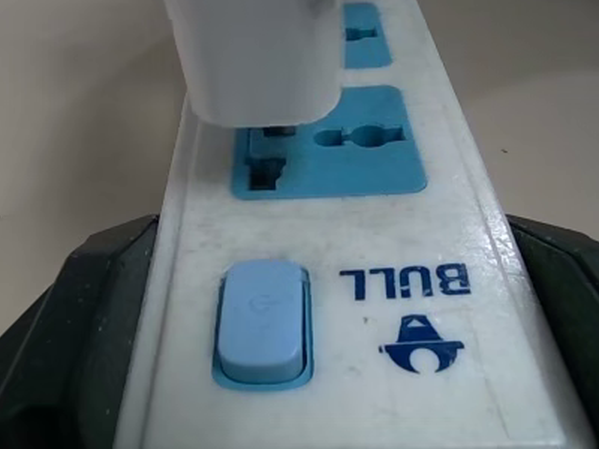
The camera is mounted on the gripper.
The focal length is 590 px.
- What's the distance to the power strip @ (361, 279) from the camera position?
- Looks like 8.4 centimetres.
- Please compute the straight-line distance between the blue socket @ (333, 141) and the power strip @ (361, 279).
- approx 3.5 centimetres
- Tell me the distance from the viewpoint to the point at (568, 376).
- I'd say 7.4 centimetres.
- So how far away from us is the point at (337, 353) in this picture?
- It's about 7.6 centimetres away.
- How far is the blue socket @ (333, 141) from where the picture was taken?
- I'd say 11.0 centimetres.
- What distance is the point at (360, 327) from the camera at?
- Approximately 7.9 centimetres.
